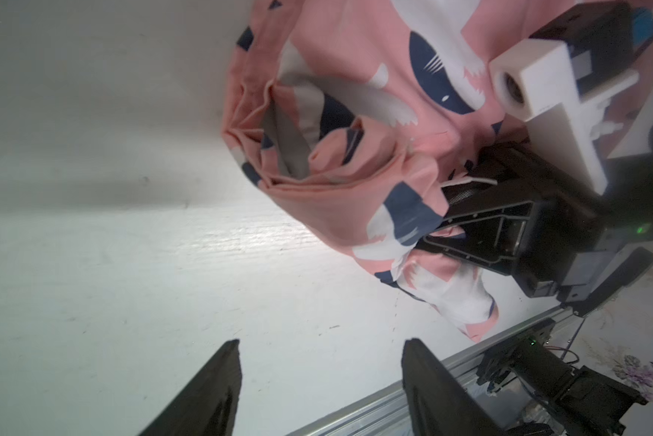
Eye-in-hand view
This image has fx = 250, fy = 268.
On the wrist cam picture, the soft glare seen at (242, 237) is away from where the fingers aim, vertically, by 0.8 centimetres up.
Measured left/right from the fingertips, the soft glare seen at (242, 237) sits 4.9 centimetres left.
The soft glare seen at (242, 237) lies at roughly 14.7 centimetres from the camera.
